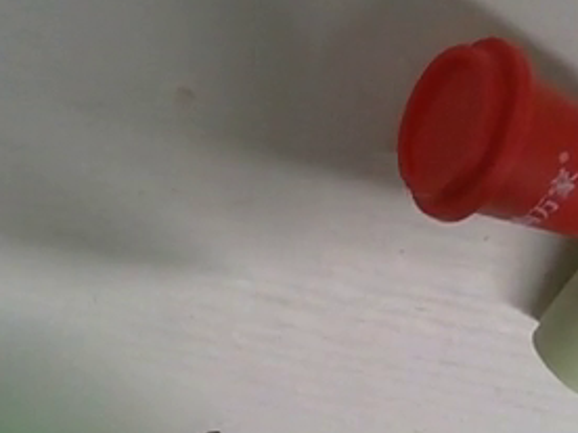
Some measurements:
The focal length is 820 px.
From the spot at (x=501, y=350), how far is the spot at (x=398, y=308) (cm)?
3.0
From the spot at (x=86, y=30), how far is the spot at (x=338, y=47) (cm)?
5.0
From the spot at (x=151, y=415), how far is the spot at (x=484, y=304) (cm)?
8.7
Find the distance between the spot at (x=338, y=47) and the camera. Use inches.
6.8
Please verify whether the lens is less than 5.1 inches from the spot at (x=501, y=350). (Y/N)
N
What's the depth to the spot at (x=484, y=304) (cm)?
19.6
